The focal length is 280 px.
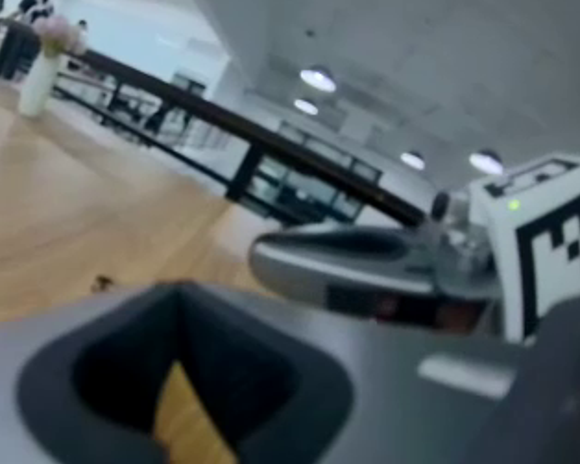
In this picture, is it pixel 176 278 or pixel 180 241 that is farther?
pixel 180 241

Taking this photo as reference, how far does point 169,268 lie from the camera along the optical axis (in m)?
0.365

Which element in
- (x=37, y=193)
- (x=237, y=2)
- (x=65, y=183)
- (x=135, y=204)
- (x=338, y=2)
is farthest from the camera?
(x=338, y=2)

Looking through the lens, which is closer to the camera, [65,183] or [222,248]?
[65,183]

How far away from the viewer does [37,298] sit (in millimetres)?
187

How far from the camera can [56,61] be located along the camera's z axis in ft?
1.404

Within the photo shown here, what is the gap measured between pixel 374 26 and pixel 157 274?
4740 millimetres

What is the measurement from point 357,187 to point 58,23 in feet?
3.201

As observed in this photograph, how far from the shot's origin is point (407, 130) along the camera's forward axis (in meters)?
5.947

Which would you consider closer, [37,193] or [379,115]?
[37,193]

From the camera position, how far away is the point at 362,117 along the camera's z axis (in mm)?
5678

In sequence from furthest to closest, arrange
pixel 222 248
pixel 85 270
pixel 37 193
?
1. pixel 222 248
2. pixel 37 193
3. pixel 85 270

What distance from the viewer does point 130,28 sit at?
352.0cm

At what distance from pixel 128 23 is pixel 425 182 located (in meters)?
7.193

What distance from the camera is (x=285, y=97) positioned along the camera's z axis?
5361 mm

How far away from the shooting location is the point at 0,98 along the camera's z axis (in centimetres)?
40.7

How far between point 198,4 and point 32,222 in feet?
11.217

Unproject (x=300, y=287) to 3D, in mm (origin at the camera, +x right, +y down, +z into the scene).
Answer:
(6, 30, 165)

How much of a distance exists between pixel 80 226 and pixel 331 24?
16.031ft

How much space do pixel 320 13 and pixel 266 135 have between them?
407.0 centimetres

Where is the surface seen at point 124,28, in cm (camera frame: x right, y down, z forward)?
(-278.2, -367.0, 349.2)

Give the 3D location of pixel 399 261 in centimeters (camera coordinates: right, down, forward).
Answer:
(5.8, 1.7, 16.0)

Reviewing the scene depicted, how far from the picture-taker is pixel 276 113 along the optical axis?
543.5cm
